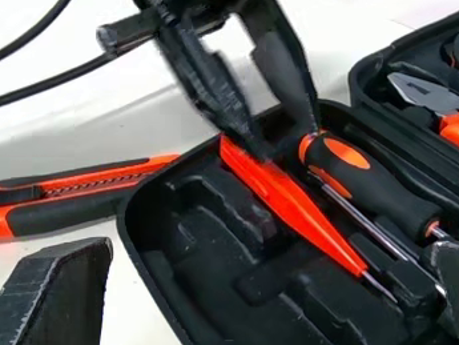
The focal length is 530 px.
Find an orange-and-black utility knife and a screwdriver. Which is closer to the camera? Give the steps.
Orange-and-black utility knife: pixel (33, 205), depth ≈ 27.7 cm
Screwdriver: pixel (346, 168), depth ≈ 25.0 cm
Comparison: 25.0 < 27.7
Closer: screwdriver
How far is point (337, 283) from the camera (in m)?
0.22
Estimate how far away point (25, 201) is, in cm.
28.3
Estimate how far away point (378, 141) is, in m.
0.26
